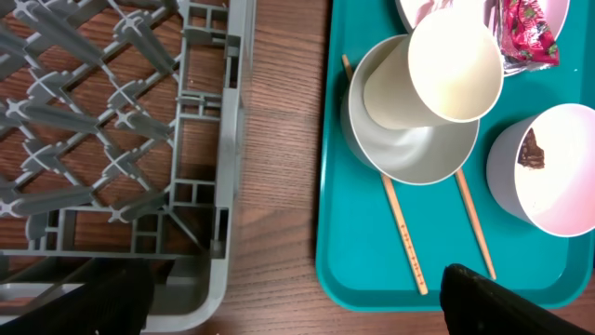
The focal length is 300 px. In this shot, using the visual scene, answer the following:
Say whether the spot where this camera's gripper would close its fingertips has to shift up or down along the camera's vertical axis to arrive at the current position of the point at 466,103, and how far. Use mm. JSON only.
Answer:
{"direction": "up", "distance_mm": 77}

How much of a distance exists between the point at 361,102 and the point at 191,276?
19.5 cm

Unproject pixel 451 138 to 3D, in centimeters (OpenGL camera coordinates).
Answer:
(13.5, 2.7, -26.6)

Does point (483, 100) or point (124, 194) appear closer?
point (483, 100)

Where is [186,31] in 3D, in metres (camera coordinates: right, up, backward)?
(-0.085, 0.104, -0.227)

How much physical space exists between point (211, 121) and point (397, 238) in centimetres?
20.2

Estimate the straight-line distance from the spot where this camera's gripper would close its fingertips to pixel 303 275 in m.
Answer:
0.194

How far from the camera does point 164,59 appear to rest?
21.3 cm

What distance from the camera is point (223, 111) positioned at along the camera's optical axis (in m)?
0.164

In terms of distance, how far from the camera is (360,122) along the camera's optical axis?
0.268m

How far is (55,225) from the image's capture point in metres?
0.229

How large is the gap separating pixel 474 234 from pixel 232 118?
27.1 cm

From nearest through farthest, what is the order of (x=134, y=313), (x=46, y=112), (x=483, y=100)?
(x=134, y=313)
(x=46, y=112)
(x=483, y=100)

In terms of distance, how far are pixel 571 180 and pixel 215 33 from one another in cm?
35.6

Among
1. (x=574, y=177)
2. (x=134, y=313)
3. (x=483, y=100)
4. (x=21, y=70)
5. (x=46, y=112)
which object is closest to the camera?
(x=134, y=313)

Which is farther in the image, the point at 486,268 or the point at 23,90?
the point at 486,268

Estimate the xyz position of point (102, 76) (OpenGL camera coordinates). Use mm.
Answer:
(-159, 75, -244)

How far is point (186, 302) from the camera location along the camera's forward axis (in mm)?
176

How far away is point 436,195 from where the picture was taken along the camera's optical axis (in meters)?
0.296

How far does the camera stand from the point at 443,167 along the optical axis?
254 mm

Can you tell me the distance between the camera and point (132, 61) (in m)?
0.247

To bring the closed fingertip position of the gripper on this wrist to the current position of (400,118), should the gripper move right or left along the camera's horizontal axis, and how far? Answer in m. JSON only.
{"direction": "right", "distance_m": 0.080}

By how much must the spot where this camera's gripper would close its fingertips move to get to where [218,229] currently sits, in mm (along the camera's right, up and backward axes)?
(-49, -4, -91)

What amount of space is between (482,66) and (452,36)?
3.0 centimetres

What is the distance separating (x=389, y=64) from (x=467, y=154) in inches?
3.98

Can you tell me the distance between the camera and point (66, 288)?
0.605ft

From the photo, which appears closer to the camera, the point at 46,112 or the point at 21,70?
the point at 46,112
